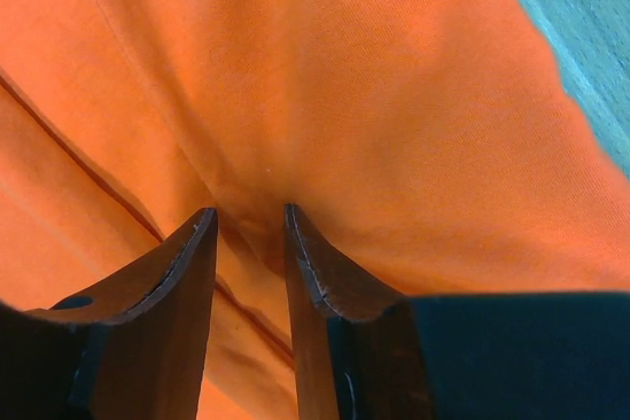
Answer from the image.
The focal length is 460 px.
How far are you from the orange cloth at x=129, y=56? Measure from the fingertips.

64 millimetres

